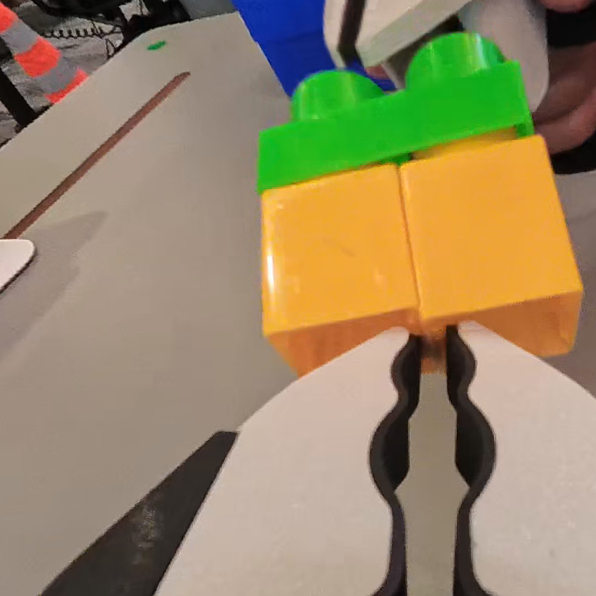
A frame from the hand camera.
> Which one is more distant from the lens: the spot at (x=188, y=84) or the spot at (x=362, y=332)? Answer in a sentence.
Checking the spot at (x=188, y=84) against the spot at (x=362, y=332), the farther from the camera turns out to be the spot at (x=188, y=84).
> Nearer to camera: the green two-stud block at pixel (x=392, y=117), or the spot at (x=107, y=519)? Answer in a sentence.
Of the green two-stud block at pixel (x=392, y=117) and the spot at (x=107, y=519), nearest the camera position is the green two-stud block at pixel (x=392, y=117).
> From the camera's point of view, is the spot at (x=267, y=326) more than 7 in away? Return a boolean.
False
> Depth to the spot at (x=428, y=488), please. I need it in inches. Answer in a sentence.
From the lens, the spot at (x=428, y=488) is about 9.0 in away.
